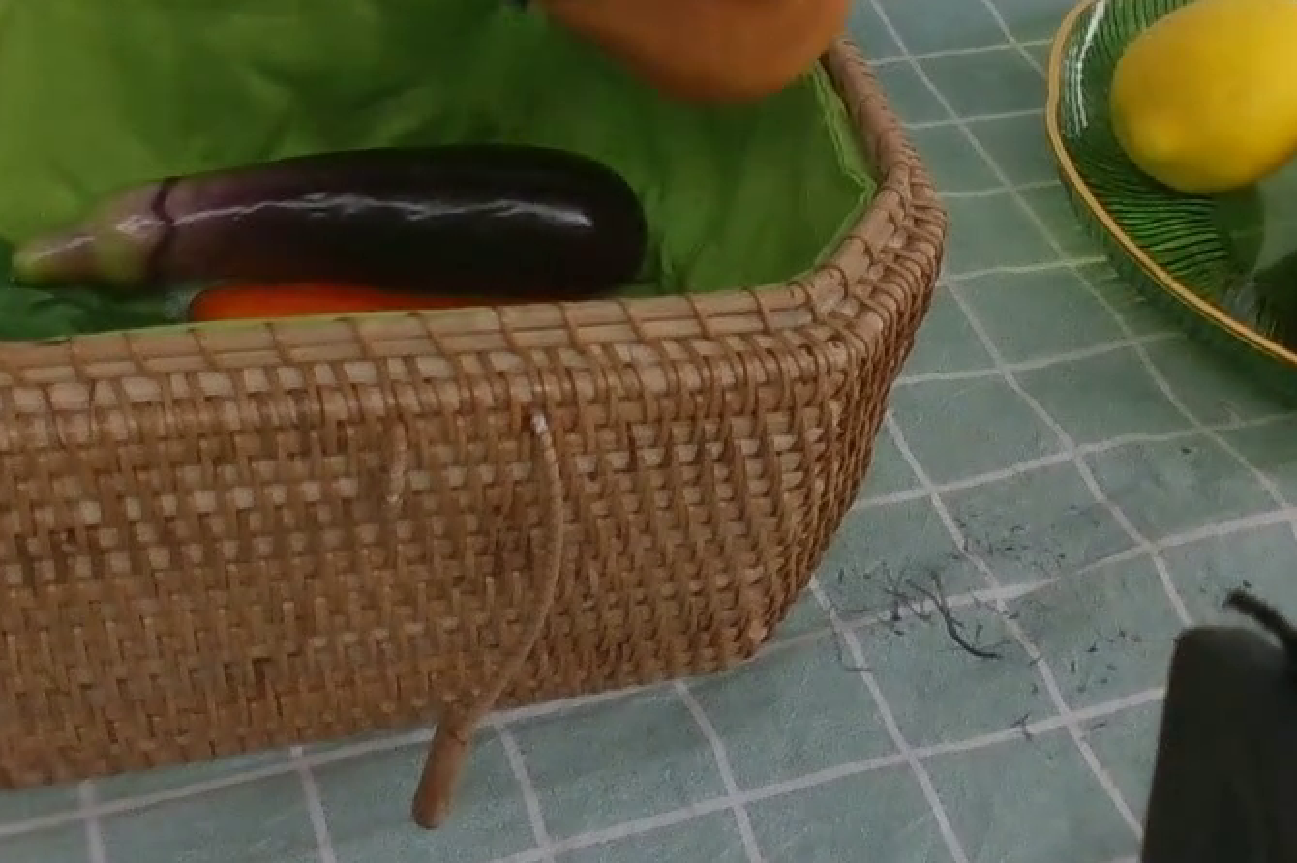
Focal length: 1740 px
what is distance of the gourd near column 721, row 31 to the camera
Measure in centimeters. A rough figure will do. That's 32 cm.
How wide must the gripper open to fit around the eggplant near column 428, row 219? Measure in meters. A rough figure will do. I'd put it at 0.03 m.
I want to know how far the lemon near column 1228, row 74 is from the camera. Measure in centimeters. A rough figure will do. About 56 cm from the camera.
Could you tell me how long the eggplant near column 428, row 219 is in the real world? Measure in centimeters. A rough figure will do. I'd guess 14 cm.
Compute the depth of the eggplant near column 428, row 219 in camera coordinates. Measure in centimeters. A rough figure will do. Roughly 45 cm from the viewpoint.
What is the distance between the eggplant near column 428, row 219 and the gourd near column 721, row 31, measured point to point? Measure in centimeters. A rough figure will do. I get 15 cm.
